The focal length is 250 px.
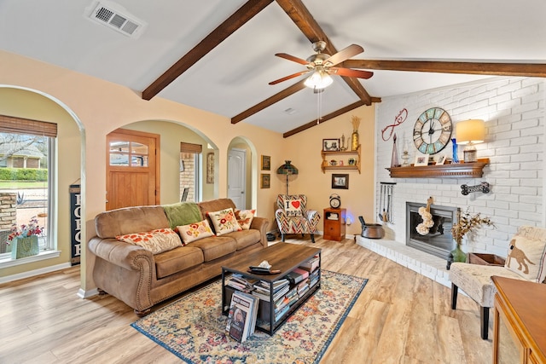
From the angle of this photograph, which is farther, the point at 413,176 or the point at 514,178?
the point at 413,176

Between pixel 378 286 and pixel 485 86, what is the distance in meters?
2.90

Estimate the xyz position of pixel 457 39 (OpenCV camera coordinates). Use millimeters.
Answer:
(1681, -1297, 2314)

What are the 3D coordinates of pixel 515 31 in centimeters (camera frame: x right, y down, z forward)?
(191, -118, 200)

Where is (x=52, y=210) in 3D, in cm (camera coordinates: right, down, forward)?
(-307, 40, 354)

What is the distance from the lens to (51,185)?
3523 mm

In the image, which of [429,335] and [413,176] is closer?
[429,335]

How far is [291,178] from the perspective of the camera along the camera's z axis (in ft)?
20.5

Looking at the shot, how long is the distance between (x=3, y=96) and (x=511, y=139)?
5.98m

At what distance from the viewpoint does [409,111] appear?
4.41m

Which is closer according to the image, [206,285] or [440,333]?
[440,333]

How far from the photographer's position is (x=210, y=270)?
120 inches

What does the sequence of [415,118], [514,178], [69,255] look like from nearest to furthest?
[514,178] < [69,255] < [415,118]

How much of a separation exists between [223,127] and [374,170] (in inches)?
123

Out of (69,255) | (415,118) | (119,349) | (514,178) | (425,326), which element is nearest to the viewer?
(119,349)

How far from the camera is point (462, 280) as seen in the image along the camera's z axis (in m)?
2.37

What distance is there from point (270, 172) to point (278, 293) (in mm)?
3758

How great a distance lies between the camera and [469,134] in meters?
3.10

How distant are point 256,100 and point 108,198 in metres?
2.90

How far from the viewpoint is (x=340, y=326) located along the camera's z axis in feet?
7.35

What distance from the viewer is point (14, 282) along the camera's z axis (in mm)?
3045

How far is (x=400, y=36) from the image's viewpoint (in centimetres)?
249

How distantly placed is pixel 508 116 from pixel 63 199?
585 cm
